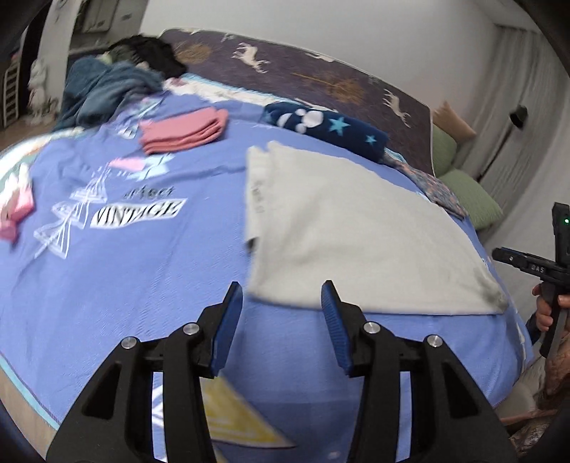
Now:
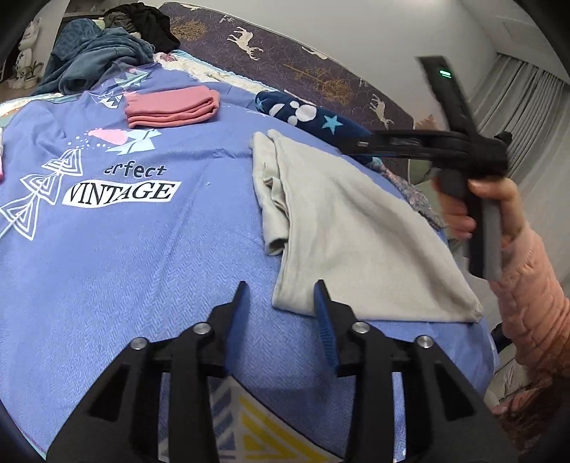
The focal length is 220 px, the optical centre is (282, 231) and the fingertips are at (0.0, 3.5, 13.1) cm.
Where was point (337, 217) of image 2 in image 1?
[322, 214]
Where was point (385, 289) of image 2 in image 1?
[382, 281]
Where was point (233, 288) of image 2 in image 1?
[226, 289]
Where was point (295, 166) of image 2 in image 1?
[285, 173]
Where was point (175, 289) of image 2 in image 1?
[173, 293]
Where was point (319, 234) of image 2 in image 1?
[296, 232]
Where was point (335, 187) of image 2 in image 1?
[329, 187]
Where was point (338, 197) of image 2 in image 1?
[329, 196]
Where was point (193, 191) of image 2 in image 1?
[193, 206]
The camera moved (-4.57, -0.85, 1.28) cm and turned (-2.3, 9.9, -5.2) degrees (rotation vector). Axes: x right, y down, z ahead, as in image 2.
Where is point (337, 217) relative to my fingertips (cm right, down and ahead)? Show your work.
Match in image 1: (322, 214)
Lens distortion: small
Corrected for the turn = (322, 214) rotated by (2.3, -9.9, 5.2) degrees = (285, 207)
Parallax in x = 285 - 337 = -52 px
Pixels from centre = 285 - 282 = 3 px
Depth = (focal length * move right - pixels from centre * move ahead) / parallax = (220 * (-4.57) - 3 * 1.28) / (-52) = (-1005.4 - 3.84) / (-52) = -1009.24 / (-52) = 19.4 cm
Right of the camera: about 5.0 cm
Down from the camera: about -1.3 cm
Offset = (right, down, depth) - fingertips = (5.0, -1.3, 19.4) - (0.0, 3.5, 13.1) = (5.0, -4.8, 6.3) cm
Would the fingertips close on that exact spot? no
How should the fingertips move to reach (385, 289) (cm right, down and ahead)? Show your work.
Match in image 1: (382, 281)
Lens distortion: too large to triangulate
Depth: about 17.5 cm
Right of the camera: about 9.2 cm
Down from the camera: about 5.1 cm
Offset = (right, down, depth) - fingertips = (9.2, 5.1, 17.5) - (0.0, 3.5, 13.1) = (9.2, 1.6, 4.4) cm
Would the fingertips close on that exact spot? no
